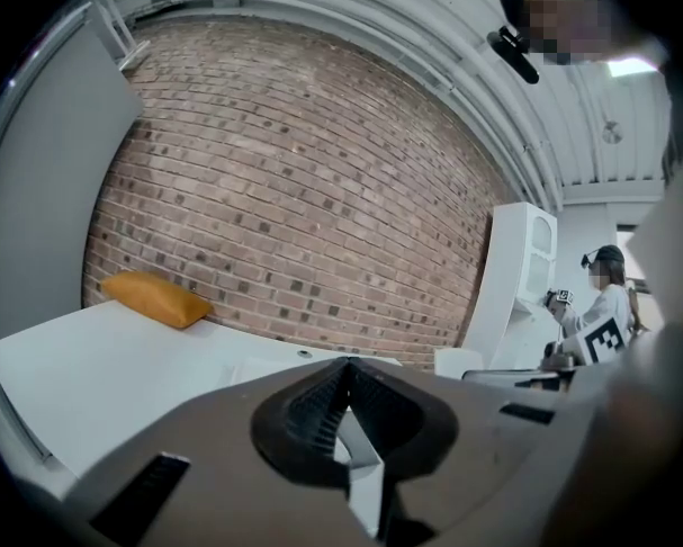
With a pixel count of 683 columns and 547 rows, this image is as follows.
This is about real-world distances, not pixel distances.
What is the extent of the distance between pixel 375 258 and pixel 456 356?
0.615 m

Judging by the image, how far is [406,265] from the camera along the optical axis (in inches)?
31.68

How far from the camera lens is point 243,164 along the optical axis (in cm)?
53.3

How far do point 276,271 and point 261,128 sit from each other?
592 mm

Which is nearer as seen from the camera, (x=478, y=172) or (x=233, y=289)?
(x=233, y=289)

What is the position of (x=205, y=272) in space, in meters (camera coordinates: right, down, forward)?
(-0.500, -0.003, 0.530)

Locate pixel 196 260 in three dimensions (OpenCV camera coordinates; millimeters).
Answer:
(-533, -49, 515)

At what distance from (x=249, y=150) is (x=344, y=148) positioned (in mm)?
397

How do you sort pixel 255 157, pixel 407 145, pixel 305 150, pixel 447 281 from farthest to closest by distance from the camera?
1. pixel 447 281
2. pixel 407 145
3. pixel 305 150
4. pixel 255 157

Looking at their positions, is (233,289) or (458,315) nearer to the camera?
(233,289)

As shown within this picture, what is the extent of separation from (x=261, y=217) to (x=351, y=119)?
2.050 ft

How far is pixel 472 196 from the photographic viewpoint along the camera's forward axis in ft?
3.120

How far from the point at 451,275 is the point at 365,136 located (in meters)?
0.897

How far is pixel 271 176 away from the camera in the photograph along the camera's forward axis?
573 millimetres

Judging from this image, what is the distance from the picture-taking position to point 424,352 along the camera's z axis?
922 mm

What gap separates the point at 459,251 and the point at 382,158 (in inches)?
28.37

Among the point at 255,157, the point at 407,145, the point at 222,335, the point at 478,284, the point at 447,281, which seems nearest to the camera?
the point at 222,335

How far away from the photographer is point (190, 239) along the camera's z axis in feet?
1.642

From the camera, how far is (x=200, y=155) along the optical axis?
47.1 centimetres

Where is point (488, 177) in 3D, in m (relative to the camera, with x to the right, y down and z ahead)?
(1.214, -0.801, 1.031)

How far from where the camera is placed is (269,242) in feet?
1.959

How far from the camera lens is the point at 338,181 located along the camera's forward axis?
0.656 metres

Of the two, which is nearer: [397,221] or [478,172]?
[397,221]
